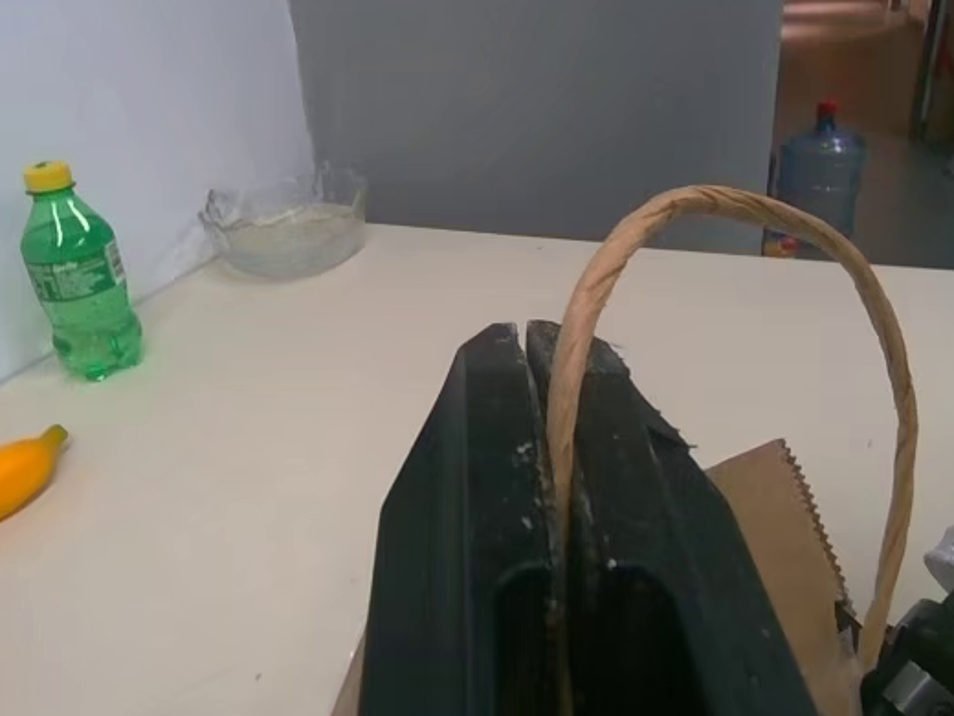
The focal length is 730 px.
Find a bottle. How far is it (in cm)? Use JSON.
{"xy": [70, 248], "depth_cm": 49.8}
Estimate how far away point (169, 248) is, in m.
0.691
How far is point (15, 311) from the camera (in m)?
0.557
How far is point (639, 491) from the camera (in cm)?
6.2
